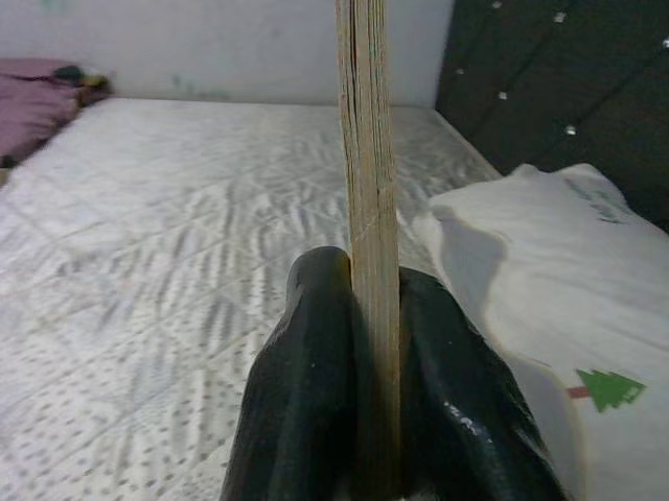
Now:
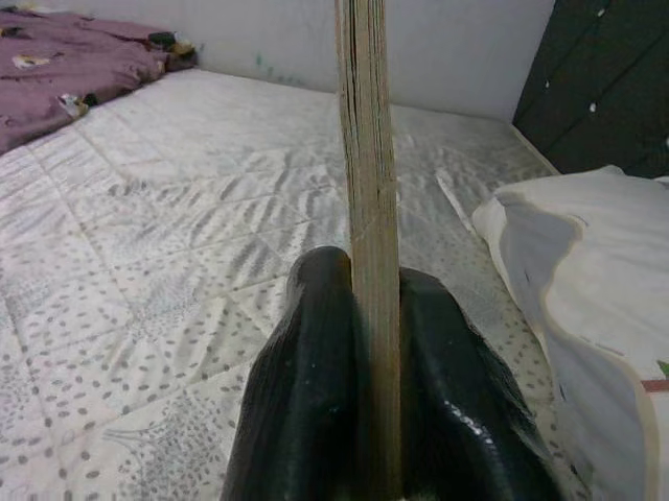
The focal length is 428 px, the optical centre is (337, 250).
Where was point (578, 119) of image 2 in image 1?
[492, 106]
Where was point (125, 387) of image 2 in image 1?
[134, 487]
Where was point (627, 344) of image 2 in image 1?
[553, 358]
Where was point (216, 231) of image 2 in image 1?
[179, 296]
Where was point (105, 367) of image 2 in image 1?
[109, 472]
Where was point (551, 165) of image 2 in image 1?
[475, 150]
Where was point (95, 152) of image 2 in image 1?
[31, 227]
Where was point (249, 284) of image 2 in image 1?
[223, 348]
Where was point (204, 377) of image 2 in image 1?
[203, 457]
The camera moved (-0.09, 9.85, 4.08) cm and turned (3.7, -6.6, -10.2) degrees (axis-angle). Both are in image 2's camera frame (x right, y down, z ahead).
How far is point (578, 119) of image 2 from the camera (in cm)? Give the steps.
In image 1: (492, 106)
Lens distortion: small
Corrected for the turn = (492, 106) rotated by (-3.7, 6.6, 10.2) degrees = (569, 164)
Shift in y = 164 − 119 = 45 px
Pixels from centre = 164 − 250 = -86 px
Depth = (focal length × move down − pixels from centre × move ahead) ÷ shift = (428 × 9.85 − (-86) × 4.08) ÷ 45 = (4215.8 − (-350.88)) ÷ 45 = 4566.68 ÷ 45 = 101.5 cm
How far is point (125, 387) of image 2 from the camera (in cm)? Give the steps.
In image 1: (134, 487)
Lens distortion: small
Corrected for the turn = (134, 487) rotated by (-3.7, 6.6, 10.2) degrees = (146, 475)
Shift in y = 475 − 387 = 88 px
Pixels from centre = 475 − 250 = 225 px
Depth = (focal length × move down − pixels from centre × move ahead) ÷ shift = (428 × 9.85 − 225 × 4.08) ÷ 88 = (4215.8 − 918) ÷ 88 = 3297.8 ÷ 88 = 37.5 cm
